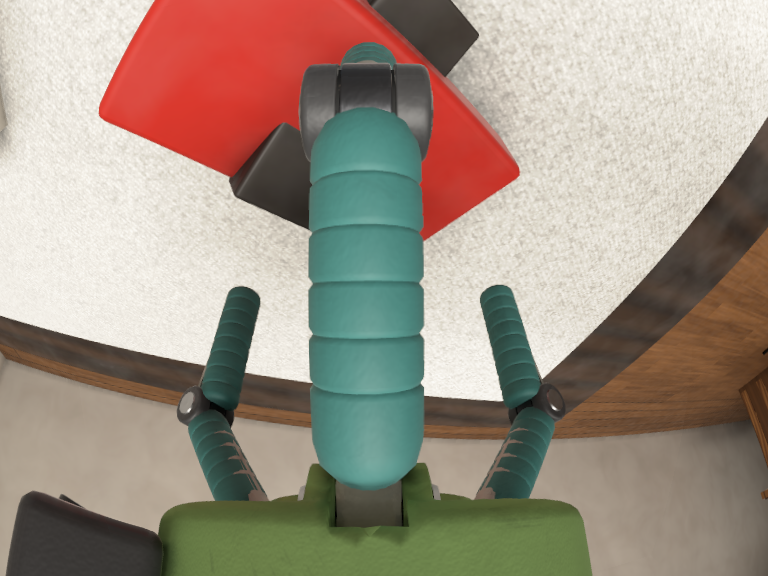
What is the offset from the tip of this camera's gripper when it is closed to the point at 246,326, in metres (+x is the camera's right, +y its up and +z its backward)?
(-0.045, -0.031, -0.005)

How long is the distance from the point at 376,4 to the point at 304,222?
9.7 centimetres

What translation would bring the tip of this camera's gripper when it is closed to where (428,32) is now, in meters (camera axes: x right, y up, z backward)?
(0.023, 0.088, -0.007)

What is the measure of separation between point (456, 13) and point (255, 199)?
0.380 ft

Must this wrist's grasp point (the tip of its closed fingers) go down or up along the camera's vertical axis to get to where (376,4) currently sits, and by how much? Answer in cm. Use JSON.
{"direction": "up", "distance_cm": 8.9}

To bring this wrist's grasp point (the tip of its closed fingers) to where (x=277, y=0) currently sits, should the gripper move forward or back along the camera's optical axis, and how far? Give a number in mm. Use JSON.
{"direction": "back", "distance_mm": 35}

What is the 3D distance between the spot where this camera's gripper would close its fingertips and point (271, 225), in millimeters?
144

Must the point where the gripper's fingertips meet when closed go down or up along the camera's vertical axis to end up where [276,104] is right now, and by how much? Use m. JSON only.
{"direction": "up", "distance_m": 0.050}

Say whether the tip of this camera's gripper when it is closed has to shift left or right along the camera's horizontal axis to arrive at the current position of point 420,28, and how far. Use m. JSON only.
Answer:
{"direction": "right", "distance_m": 0.020}

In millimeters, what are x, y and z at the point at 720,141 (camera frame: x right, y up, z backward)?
(241, 105, -197)

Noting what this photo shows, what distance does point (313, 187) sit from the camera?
0.145 feet

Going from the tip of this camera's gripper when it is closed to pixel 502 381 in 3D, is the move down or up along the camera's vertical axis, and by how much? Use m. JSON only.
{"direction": "down", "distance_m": 0.049}

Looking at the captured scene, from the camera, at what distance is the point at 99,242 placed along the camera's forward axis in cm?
25.6

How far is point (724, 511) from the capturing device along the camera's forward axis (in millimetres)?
2658

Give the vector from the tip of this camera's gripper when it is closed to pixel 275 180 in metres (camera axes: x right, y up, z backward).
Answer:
(-0.039, 0.026, -0.020)

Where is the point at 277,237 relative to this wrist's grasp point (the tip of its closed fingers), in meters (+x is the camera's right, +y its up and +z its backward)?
(-0.068, 0.017, -0.131)

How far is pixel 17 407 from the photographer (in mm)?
1746

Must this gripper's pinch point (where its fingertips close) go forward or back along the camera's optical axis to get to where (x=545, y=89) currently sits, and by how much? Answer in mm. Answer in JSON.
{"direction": "forward", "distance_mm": 55}

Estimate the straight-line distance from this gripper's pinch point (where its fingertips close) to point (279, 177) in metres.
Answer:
0.050
